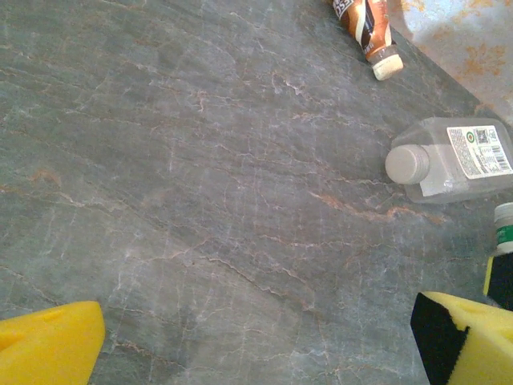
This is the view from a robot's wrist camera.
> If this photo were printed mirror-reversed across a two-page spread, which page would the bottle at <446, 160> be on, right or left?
Left
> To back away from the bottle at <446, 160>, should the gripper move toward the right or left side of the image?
Left
